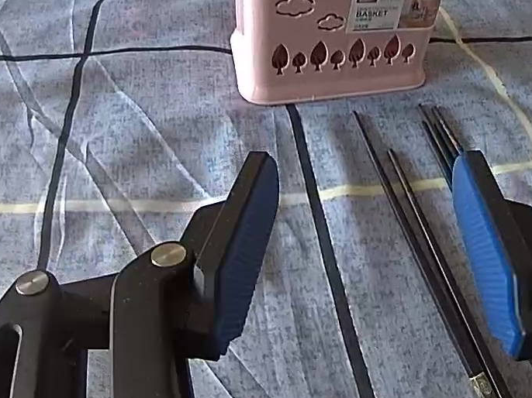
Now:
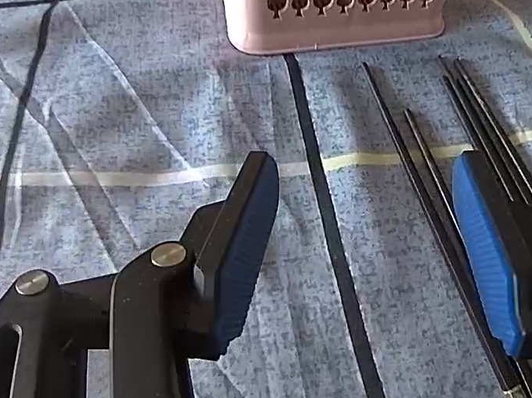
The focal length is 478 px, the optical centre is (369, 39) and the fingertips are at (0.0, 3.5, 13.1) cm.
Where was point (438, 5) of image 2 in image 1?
[419, 60]
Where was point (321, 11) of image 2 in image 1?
[317, 67]
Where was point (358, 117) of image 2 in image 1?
[349, 156]
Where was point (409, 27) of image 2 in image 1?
[393, 80]
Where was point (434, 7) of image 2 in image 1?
[415, 62]
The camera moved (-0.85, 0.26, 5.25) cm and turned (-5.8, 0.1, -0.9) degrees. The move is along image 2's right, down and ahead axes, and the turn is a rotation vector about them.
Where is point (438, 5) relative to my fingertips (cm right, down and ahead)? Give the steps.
Same point in image 1: (419, 60)
Lens distortion: small
With the camera's turn undone = (419, 60) rotated by (5.8, -0.1, 0.9) degrees = (418, 12)
Shift in x = 418 - 438 = -20 px
Pixels from centre = 418 - 369 = 49 px
Depth = (focal length × move right - pixels from centre × move ahead) / shift = (478 × (-0.85) - 49 × 5.25) / (-20) = (-406.3 - 257.25) / (-20) = -663.55 / (-20) = 33.2 cm
Right of the camera = (x - centre x) × depth / focal length = (438 - 369) × 33.2 / 478 = 4.8 cm
Down from the camera = (y - centre y) × depth / focal length = (5 - 39) × 33.2 / 478 = -2.4 cm
Offset = (right, down, depth) - fingertips = (4.8, -2.4, 33.2) - (0.0, 3.5, 13.1) = (4.8, -5.9, 20.1) cm
Between the fingers? no
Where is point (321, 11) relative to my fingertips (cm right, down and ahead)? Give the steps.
Same point in image 1: (317, 67)
Lens distortion: small
With the camera's turn undone = (317, 67) rotated by (5.8, -0.1, 0.9) degrees = (316, 18)
Shift in y = 18 - 11 = 7 px, too small to triangulate
Estimated depth ≈ 29.2 cm
Right of the camera = (x - centre x) × depth / focal length = (321 - 369) × 29.2 / 478 = -2.9 cm
Down from the camera = (y - centre y) × depth / focal length = (11 - 39) × 29.2 / 478 = -1.7 cm
Offset = (right, down, depth) - fingertips = (-2.9, -1.7, 29.2) - (0.0, 3.5, 13.1) = (-2.9, -5.2, 16.1) cm
Between the fingers? no
